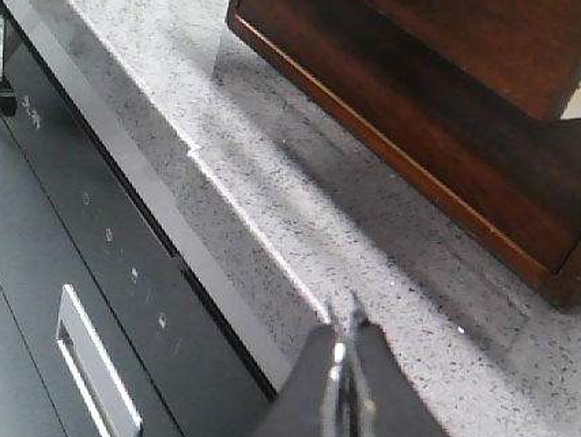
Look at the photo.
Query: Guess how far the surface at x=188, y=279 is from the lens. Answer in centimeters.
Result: Approximately 40.7 centimeters.
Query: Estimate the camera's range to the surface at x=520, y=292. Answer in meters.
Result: The depth is 0.345 meters.
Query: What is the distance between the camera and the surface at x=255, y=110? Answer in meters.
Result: Roughly 0.431 meters.
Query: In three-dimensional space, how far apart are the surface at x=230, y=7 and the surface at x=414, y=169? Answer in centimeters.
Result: They're about 22.5 centimeters apart.
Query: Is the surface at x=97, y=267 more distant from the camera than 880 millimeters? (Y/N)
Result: N
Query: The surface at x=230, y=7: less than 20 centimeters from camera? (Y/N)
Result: N
